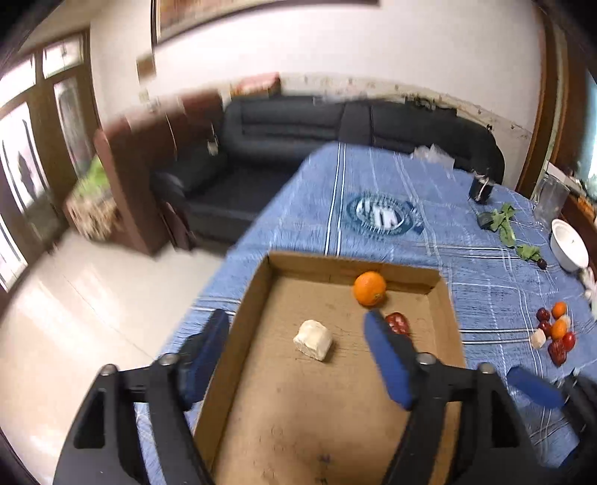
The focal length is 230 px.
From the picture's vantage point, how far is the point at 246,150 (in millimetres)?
1299

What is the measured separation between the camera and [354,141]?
3.716ft

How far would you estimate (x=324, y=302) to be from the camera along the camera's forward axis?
0.24m

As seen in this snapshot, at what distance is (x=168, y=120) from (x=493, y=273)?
154.1 centimetres

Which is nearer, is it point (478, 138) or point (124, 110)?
point (478, 138)

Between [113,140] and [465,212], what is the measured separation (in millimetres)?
1399

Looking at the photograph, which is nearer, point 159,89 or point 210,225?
point 210,225

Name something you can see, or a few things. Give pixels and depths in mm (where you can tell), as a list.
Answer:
- white bowl (569, 244)
- white chunk (312, 340): 182 mm
- black sofa (336, 123): 1123 mm
- cardboard box (258, 299): 224 mm
- red date (397, 323)

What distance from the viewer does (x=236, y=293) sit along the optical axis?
24.4 cm

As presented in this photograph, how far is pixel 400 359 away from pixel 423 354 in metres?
0.01

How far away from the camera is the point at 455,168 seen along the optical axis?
98.0 centimetres

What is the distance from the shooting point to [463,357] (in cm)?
14.8

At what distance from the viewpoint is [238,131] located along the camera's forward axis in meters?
1.30

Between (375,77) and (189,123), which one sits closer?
(375,77)

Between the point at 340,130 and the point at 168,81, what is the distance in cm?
165.3

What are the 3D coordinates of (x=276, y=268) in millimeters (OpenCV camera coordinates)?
(-23, 19, 259)

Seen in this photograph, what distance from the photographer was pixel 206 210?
3.478 ft

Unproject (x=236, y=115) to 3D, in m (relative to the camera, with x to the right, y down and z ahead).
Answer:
(-0.394, -0.882, 1.263)
